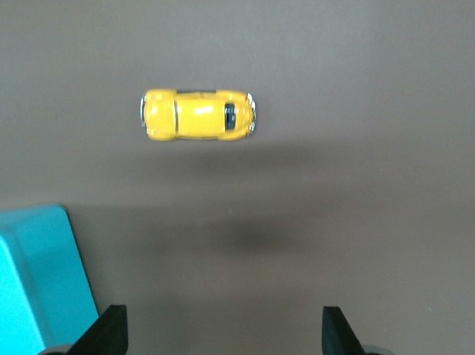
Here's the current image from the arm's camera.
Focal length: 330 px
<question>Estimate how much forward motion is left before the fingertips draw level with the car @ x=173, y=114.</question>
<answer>roughly 150 millimetres</answer>
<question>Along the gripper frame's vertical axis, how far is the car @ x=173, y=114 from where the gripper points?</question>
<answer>up: 118 millimetres</answer>
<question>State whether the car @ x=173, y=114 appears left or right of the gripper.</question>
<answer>left</answer>
